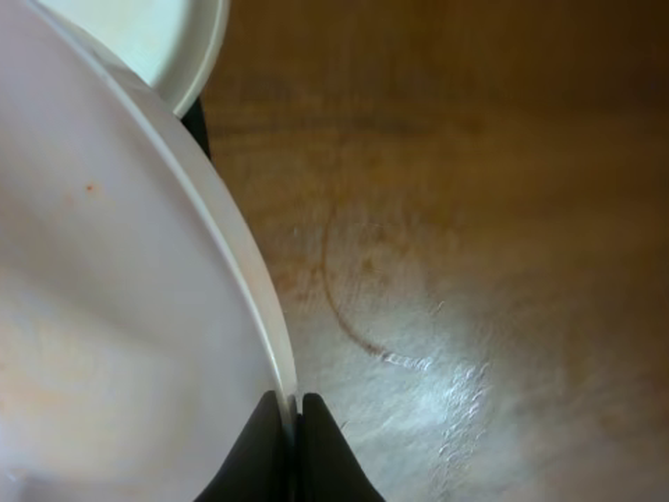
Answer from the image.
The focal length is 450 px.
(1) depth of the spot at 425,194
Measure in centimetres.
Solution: roughly 29.0 cm
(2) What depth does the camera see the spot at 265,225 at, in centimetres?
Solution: roughly 25.6 cm
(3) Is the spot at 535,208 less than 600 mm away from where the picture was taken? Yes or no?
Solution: yes
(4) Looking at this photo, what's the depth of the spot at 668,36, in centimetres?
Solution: roughly 35.4 cm
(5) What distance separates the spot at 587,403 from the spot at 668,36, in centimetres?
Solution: roughly 27.5 cm
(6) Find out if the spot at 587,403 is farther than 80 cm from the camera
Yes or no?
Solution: no
